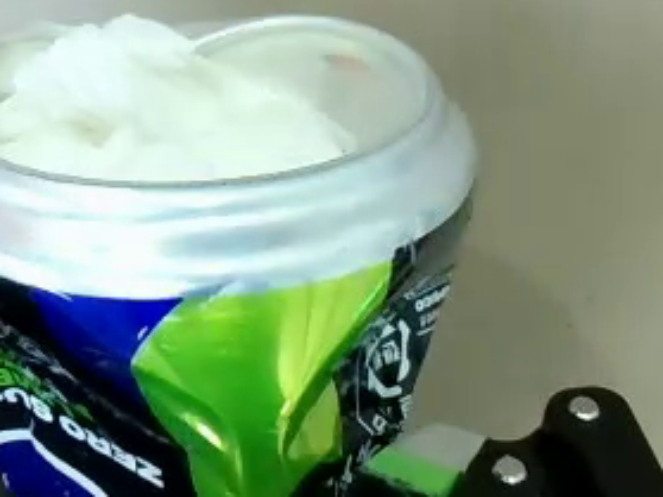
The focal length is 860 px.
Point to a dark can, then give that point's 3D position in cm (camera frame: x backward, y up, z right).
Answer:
(188,341), at (-9.7, -1.1, -1.6)

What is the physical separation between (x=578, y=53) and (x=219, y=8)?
2.43 inches

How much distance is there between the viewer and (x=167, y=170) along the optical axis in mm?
102

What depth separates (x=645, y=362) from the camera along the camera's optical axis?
0.169 meters

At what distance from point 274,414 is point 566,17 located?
0.084 meters

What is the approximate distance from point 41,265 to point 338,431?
0.140ft

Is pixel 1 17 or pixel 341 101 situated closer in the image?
pixel 341 101

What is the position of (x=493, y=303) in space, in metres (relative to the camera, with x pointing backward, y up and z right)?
(-0.163, -0.011, 0.031)

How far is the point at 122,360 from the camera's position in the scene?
0.097 metres

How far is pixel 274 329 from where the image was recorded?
10.0 cm

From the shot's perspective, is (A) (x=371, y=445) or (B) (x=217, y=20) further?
(B) (x=217, y=20)

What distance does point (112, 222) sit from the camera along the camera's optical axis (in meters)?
0.095

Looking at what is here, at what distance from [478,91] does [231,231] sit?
0.216ft

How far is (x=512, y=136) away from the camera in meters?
0.149

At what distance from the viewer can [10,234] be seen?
0.093m

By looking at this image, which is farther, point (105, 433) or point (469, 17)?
point (469, 17)

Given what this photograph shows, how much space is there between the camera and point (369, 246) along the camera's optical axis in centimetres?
10.3

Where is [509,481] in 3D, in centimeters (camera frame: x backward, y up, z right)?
(-11.0, -3.0, 2.4)
